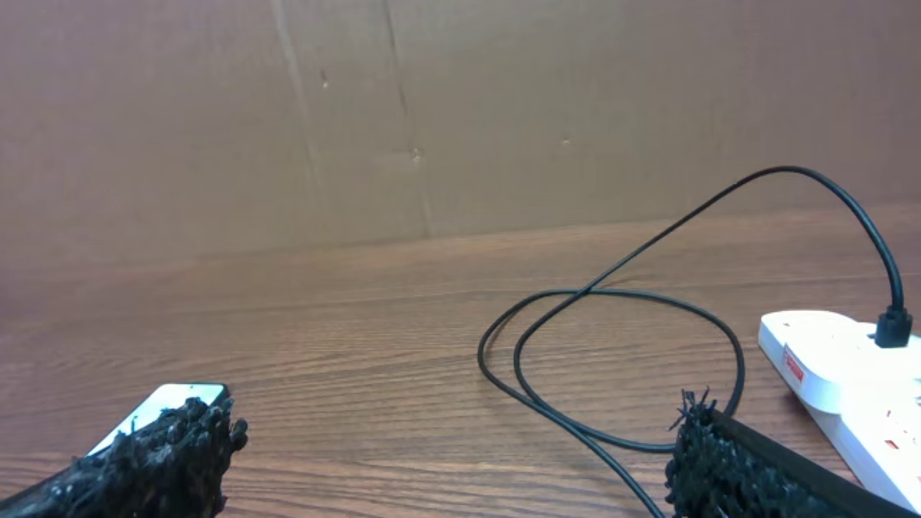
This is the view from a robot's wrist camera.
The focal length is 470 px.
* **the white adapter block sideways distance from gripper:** 8.6 in right
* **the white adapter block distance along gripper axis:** 5.3 in
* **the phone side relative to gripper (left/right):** left
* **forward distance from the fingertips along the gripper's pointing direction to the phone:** 9.7 in
